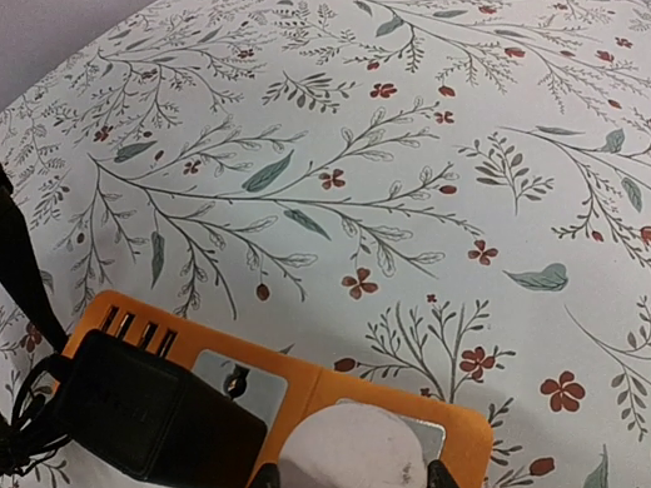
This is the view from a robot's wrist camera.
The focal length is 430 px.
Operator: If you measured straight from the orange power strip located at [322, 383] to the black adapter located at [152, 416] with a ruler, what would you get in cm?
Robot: I get 5.5 centimeters.
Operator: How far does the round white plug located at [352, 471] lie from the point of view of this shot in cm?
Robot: Roughly 8.3 centimeters from the viewpoint.
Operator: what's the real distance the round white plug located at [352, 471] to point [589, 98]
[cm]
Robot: About 25.5 centimeters apart.
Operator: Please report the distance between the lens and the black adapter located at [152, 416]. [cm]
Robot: The depth is 8.3 centimeters.
